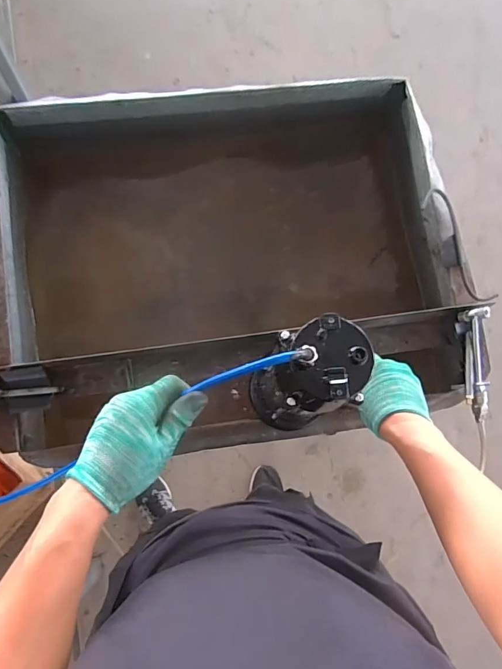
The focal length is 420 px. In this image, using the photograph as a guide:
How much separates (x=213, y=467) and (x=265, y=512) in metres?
0.939

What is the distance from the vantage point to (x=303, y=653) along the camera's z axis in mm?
233

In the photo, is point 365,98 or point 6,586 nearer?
point 6,586

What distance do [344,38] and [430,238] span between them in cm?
148.3

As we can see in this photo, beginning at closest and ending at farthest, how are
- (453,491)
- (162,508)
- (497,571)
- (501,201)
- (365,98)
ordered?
(497,571)
(453,491)
(365,98)
(162,508)
(501,201)

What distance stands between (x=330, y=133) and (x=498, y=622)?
816 millimetres

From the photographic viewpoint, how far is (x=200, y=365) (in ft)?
2.113

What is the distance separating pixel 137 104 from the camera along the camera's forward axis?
776 mm

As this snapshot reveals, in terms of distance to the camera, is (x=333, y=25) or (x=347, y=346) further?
(x=333, y=25)

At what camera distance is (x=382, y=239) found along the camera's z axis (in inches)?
36.79

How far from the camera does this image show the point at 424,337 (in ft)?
2.263

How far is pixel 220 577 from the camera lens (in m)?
0.325

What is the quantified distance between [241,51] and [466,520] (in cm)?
196.2

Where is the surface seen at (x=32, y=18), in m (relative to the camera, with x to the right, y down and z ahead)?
(-0.801, -1.117, 1.678)

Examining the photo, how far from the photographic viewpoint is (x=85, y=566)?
33.1 centimetres

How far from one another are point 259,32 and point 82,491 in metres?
2.015

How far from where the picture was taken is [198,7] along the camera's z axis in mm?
1844

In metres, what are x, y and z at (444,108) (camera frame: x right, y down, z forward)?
(0.754, -0.856, 1.833)

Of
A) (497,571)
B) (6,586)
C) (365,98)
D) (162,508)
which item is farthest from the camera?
(162,508)

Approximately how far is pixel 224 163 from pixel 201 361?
0.397 m

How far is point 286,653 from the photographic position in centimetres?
23.6

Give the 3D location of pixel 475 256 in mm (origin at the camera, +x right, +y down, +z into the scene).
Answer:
(853, -273, 1705)

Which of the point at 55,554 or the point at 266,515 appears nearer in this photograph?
the point at 55,554
